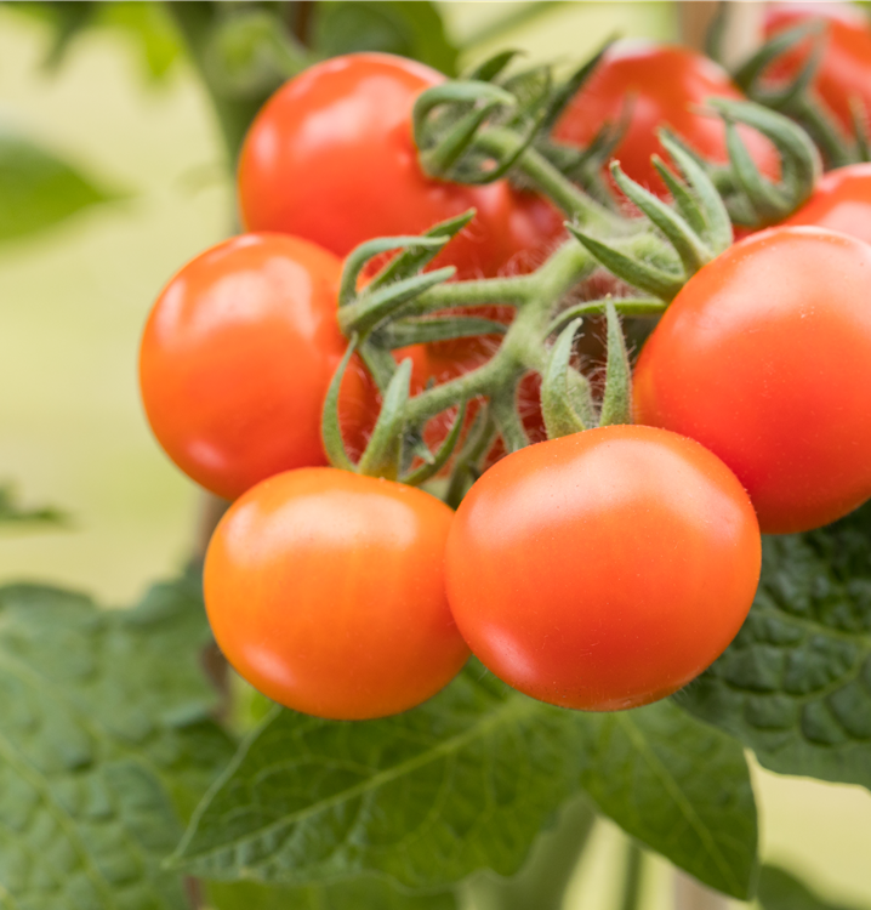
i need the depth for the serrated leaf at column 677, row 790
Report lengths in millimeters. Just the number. 170
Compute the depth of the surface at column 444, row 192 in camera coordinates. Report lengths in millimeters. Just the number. 148
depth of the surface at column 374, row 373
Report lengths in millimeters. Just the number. 134
